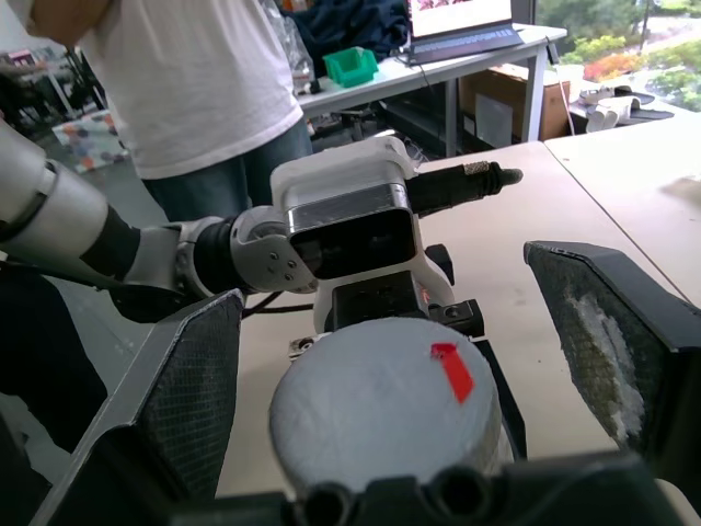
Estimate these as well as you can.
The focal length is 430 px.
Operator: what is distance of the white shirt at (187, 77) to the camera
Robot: around 0.827m
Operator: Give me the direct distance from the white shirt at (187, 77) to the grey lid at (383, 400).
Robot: around 0.896m
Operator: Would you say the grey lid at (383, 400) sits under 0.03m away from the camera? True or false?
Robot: false
